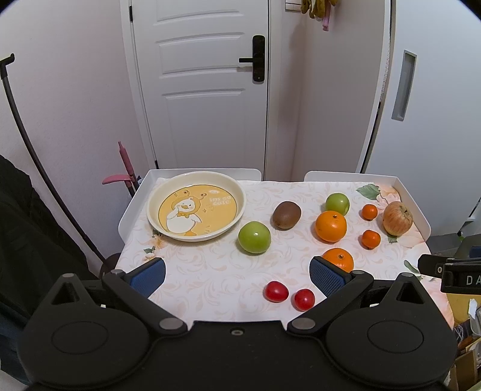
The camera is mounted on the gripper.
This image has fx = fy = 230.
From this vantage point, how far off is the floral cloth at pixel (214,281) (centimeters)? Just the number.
34.3
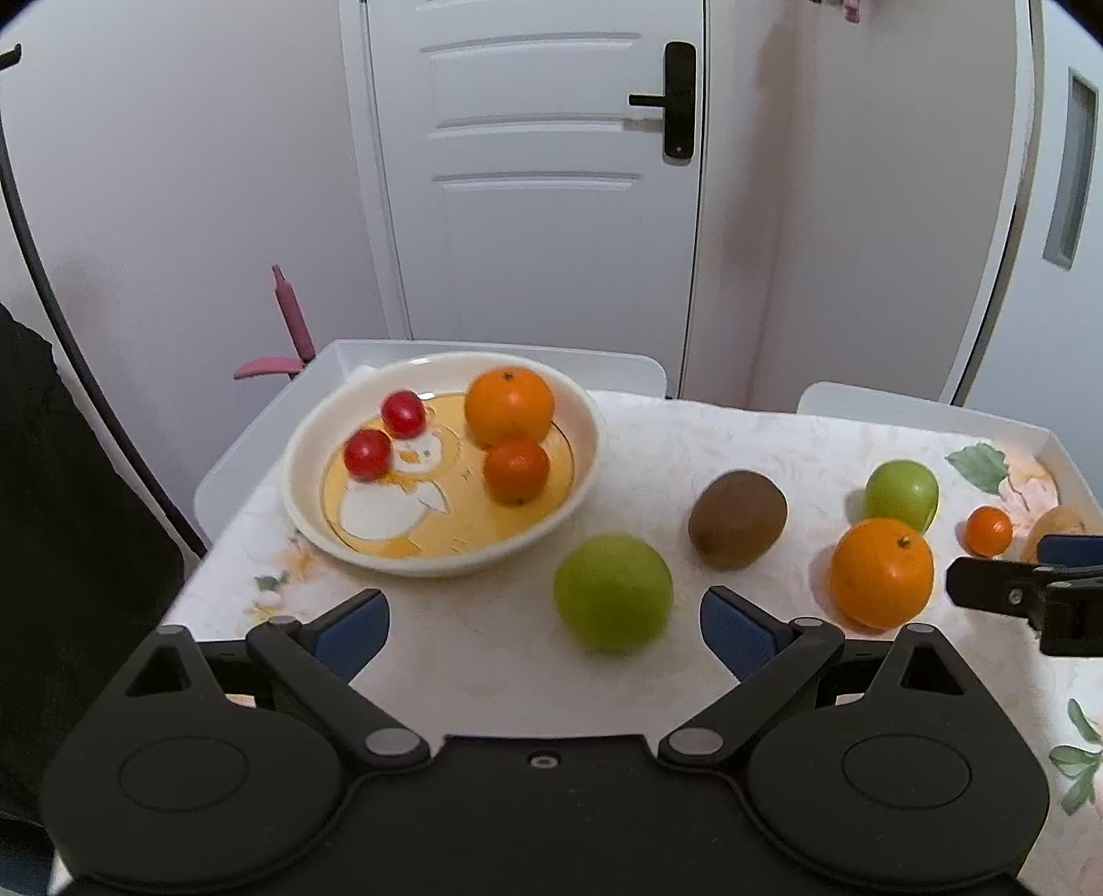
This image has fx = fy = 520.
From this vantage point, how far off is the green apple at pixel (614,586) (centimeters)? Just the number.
21.0
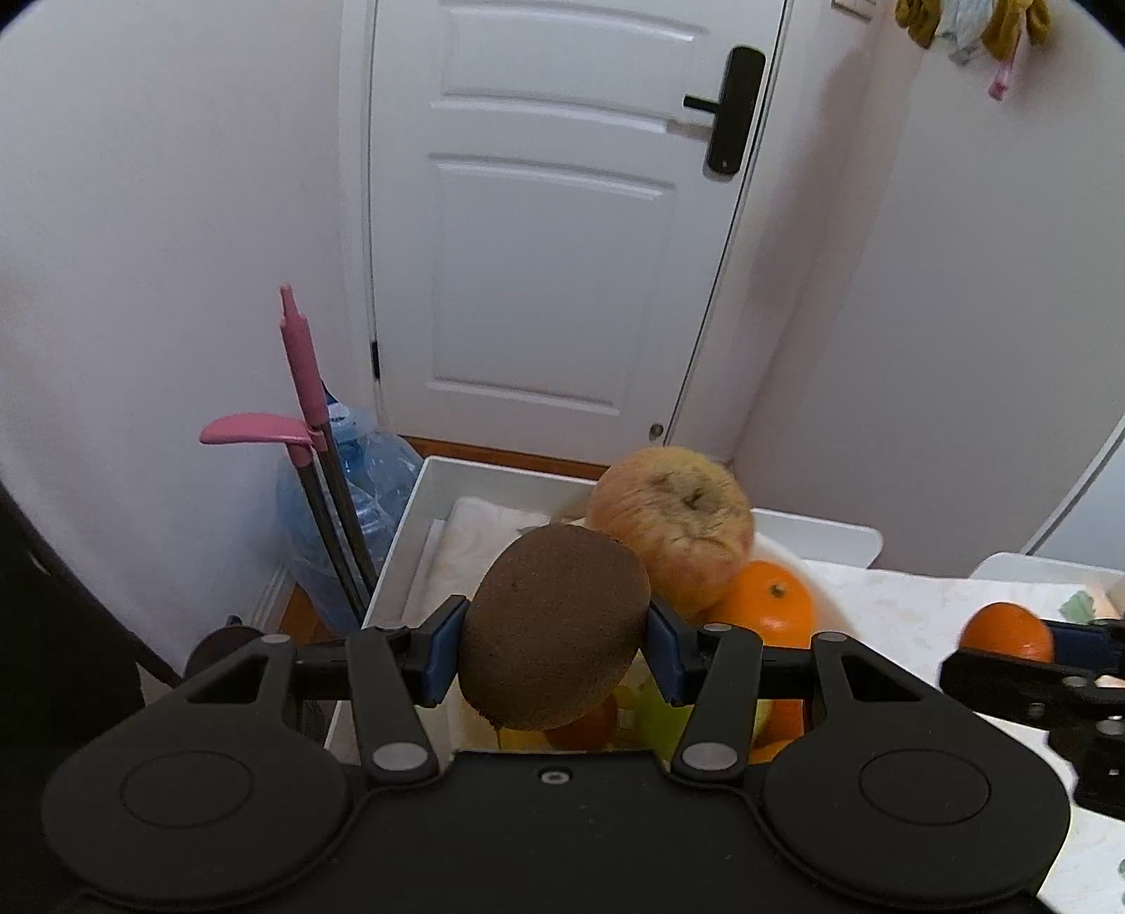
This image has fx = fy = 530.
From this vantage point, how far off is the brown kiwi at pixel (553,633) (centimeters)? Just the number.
12.4
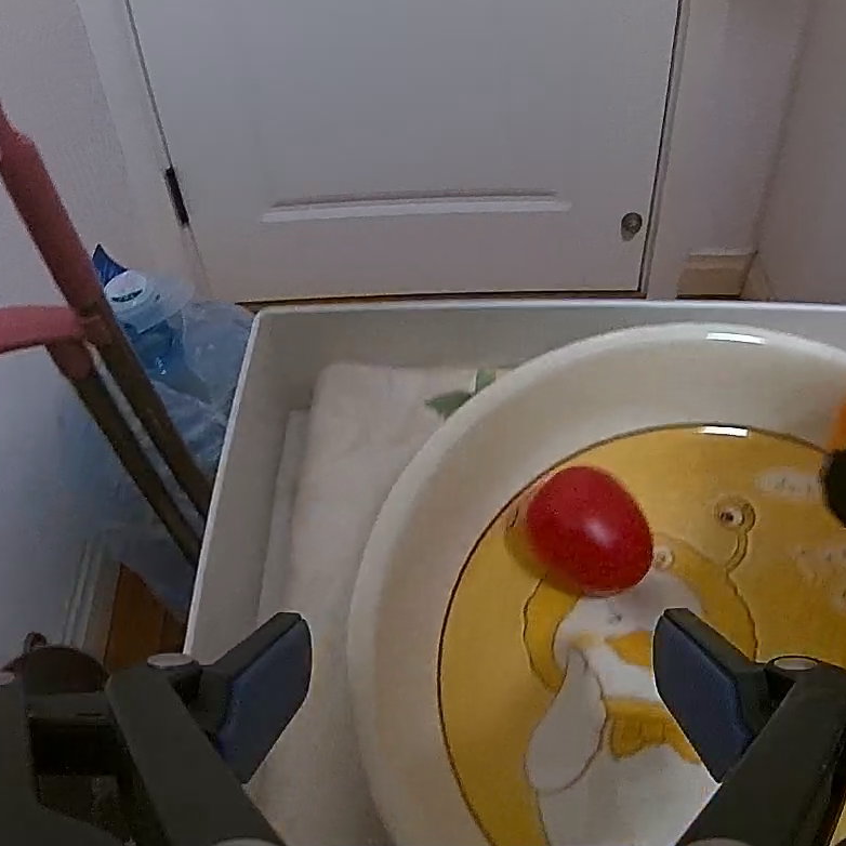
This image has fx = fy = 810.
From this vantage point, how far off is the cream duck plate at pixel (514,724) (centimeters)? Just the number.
19.2
